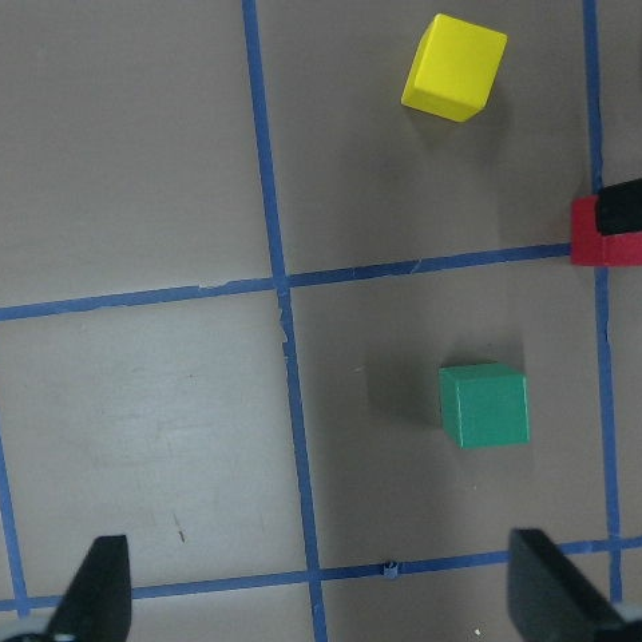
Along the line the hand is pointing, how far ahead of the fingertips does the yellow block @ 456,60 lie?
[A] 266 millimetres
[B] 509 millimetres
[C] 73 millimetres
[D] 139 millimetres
[A] 266 millimetres
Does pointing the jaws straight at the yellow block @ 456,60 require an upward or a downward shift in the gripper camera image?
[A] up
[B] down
[A] up
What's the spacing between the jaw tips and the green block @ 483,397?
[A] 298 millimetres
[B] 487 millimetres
[A] 298 millimetres
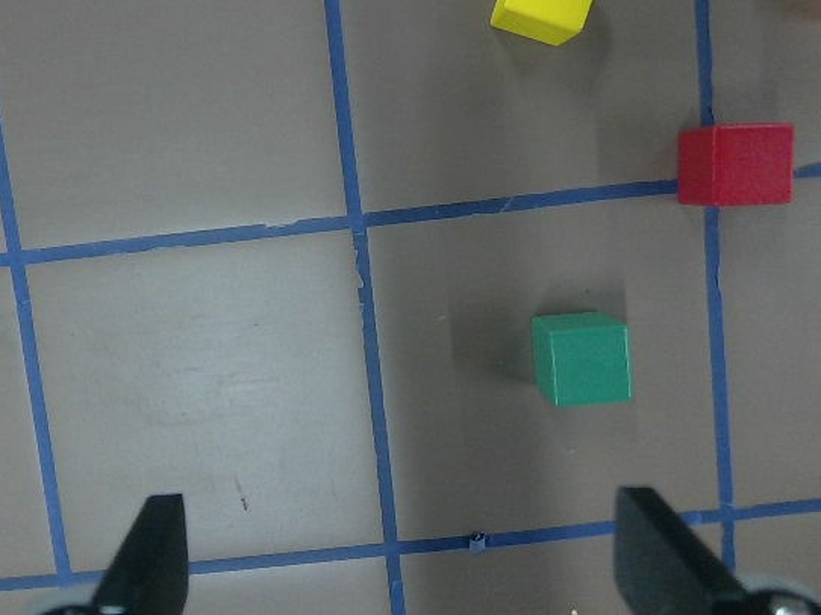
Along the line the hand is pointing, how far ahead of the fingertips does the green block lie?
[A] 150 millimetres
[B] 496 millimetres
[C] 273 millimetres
[C] 273 millimetres
